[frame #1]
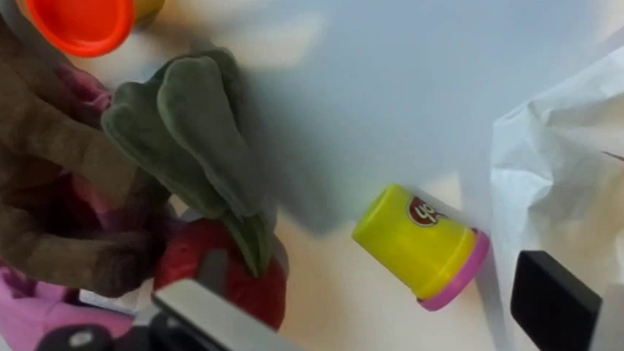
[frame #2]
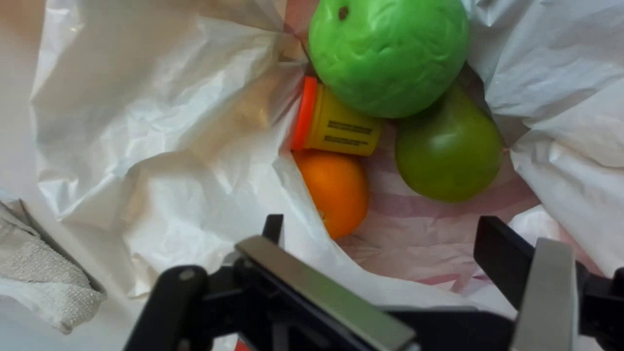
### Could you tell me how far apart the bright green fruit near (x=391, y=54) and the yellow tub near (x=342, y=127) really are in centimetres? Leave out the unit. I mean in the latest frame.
7.1

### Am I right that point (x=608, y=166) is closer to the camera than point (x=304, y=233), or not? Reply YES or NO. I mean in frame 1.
YES

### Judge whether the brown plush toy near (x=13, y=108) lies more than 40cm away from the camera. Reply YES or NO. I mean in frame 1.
NO

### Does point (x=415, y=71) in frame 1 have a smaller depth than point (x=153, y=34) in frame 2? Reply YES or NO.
NO

